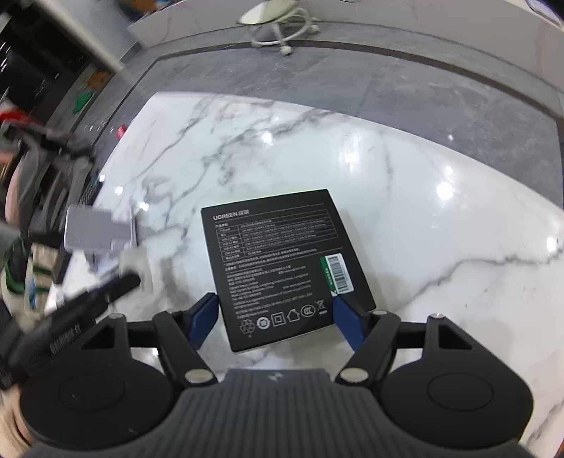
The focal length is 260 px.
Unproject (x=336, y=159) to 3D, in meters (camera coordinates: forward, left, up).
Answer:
(0.255, -0.060, 0.079)

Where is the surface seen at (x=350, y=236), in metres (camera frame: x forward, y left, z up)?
(0.228, -0.065, 0.001)

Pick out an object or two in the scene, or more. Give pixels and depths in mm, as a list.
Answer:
- black box (282, 264): 131 mm

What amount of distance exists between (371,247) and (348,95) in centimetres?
75.2

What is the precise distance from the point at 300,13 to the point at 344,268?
1.269 m

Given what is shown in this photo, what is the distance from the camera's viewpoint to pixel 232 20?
1151 mm

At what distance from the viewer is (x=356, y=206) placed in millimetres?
234

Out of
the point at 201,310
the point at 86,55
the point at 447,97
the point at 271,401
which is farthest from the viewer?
the point at 86,55

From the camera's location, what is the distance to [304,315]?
0.401 ft

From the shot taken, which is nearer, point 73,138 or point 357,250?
point 357,250

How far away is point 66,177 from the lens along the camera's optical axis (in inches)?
46.07

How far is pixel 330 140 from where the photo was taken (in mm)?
264

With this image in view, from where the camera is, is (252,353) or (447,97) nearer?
(252,353)

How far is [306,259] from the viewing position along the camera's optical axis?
0.134 metres

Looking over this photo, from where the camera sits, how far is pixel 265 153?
0.289 m

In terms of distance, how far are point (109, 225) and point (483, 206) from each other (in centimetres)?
42.6

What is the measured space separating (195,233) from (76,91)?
3.092m

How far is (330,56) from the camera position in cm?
85.9
